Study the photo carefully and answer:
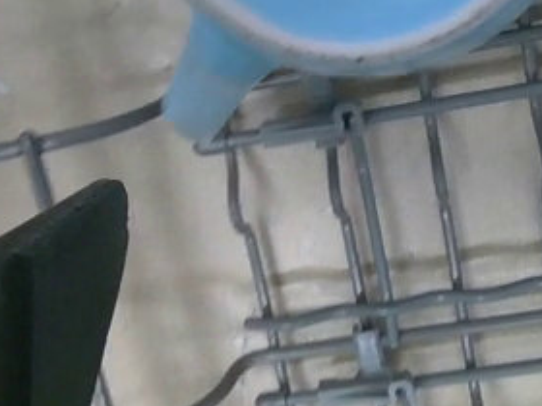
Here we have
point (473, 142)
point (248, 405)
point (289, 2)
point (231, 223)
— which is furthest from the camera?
point (248, 405)

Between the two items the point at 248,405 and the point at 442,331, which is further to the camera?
the point at 248,405

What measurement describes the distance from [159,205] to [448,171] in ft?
0.288

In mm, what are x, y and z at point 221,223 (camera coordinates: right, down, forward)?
(-15, 6, 235)

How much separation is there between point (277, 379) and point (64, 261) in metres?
0.143

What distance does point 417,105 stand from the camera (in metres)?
0.210

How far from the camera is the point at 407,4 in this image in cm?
9.6

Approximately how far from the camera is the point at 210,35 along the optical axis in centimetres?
11.4

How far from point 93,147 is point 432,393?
13.0 cm

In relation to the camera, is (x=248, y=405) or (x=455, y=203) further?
(x=248, y=405)

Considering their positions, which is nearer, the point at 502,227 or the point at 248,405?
the point at 502,227

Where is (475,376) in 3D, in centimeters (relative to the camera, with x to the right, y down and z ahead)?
(6.3, 5.3, 23.6)

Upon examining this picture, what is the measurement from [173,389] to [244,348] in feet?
0.098

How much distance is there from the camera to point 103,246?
0.460 feet

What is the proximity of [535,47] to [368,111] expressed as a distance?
49 millimetres

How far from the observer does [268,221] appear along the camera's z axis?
0.232 m

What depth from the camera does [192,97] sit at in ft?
0.471

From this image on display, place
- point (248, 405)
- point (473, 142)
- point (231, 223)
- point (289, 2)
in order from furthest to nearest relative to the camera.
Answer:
point (248, 405), point (231, 223), point (473, 142), point (289, 2)

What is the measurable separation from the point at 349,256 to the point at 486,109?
60 millimetres

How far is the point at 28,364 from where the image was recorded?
0.109 m

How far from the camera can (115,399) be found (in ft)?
0.876

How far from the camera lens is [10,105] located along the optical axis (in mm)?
234

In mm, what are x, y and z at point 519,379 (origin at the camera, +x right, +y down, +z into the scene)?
(78, 55, 238)
